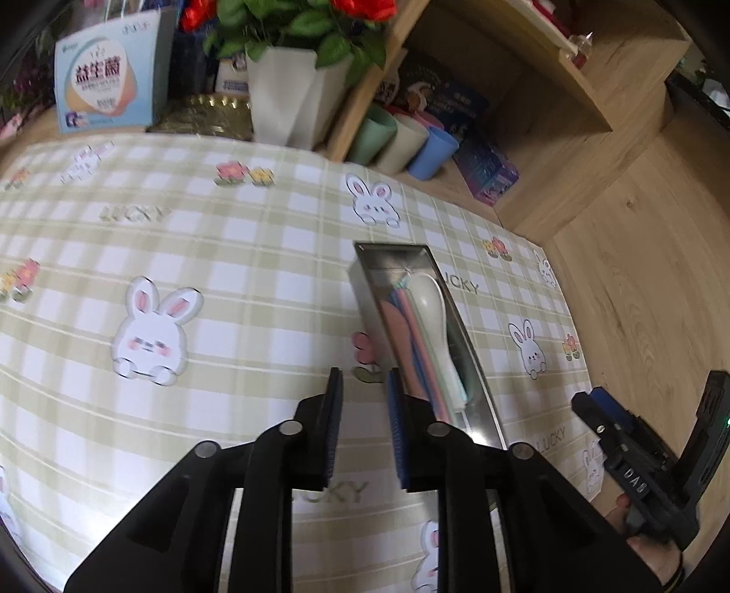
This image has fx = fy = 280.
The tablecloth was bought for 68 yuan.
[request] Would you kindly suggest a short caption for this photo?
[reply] Gripper above a rabbit-patterned tablecloth
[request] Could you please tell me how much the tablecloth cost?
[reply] 68 yuan
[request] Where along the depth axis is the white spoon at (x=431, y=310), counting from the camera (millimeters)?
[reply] I'd estimate 283 mm.
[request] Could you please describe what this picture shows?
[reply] A black gripper reaches over a table with a checked, rabbit-patterned cloth, where a narrow metal container holds a white spoon and other colourful items, with a potted plant, boxes and cups behind.
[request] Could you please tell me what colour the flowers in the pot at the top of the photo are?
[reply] Red
